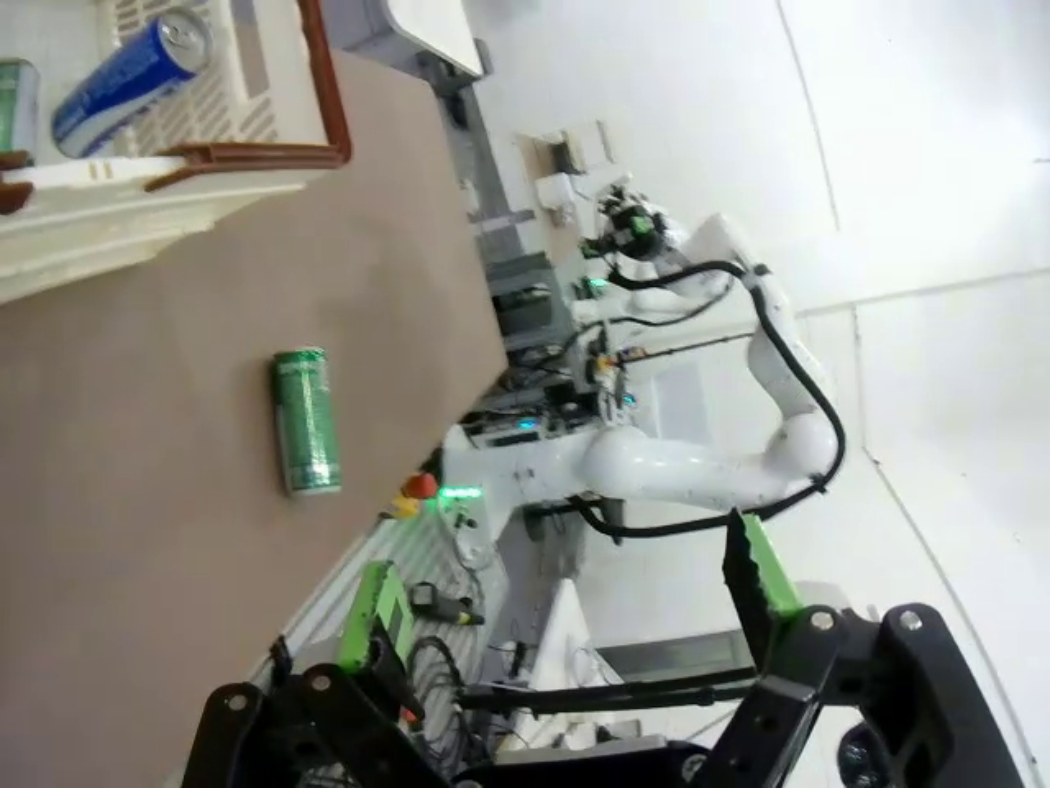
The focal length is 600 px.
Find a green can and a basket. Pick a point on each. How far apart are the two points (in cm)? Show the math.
Green can: at (307, 435), depth: about 50.9 cm
Basket: at (256, 127), depth: about 33.1 cm
Offset across the image: about 20.9 cm
Depth offset = 50.9 - 33.1 = 17.8 cm
Straight-line distance = sqrt(offset across the image^2 + depth offset^2) = sqrt(20.9^2 + 17.8^2) = 27.5 cm
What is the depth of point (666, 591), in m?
3.853
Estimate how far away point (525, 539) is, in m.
3.838
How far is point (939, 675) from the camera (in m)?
0.074
